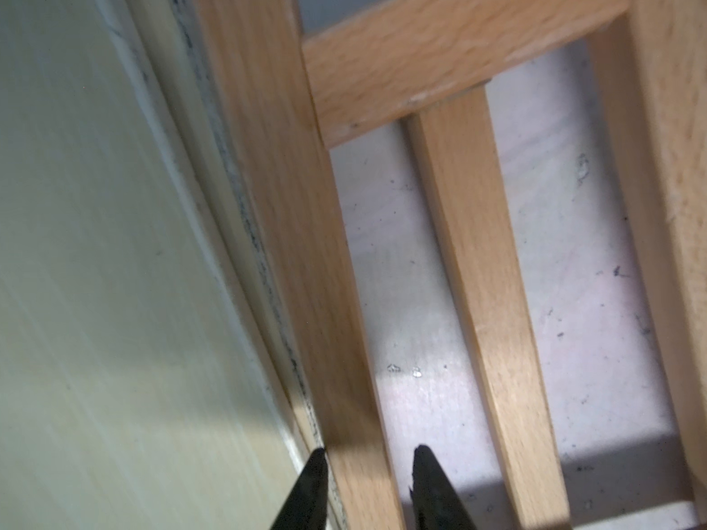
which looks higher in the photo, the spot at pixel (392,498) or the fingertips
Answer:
In the photo, the fingertips appear higher than the spot at pixel (392,498).
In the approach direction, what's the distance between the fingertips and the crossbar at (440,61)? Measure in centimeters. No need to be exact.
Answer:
Along where the gripper points, the separation between its tips and the crossbar at (440,61) is 2 centimeters.
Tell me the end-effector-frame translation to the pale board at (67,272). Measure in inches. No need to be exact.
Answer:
The fingertips will meet the pale board at (67,272) after a gripper-frame move of 4 inches left, 2 inches up and 1 inch forward.
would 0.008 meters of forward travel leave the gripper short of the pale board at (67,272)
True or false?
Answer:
true
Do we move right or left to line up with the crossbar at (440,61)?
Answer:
Relative to the gripper, the crossbar at (440,61) is on the right.
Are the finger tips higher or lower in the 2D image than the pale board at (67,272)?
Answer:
In the 2D image, the finger tips appear lower than the pale board at (67,272).
